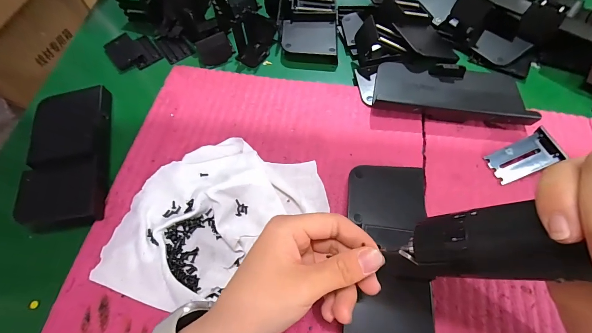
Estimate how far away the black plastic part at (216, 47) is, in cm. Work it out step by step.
Edges: (198, 57), (230, 43)
True size ≈ 4.5 cm
Size in pixels = √((230 − 198)² + (57 − 43)²) = 35 px
Focal length ≈ 290 px
Distance = focal length × true size / size in pixels = 290 × 4.5 / 35 = 37.3 cm
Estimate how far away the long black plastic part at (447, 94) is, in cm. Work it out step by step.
Edges: (372, 98), (541, 115)
True size ≈ 19.2 cm
Size in pixels = √((541 − 372)² + (115 − 98)²) = 170 px
Distance = focal length × true size / size in pixels = 290 × 19.2 / 170 = 32.8 cm
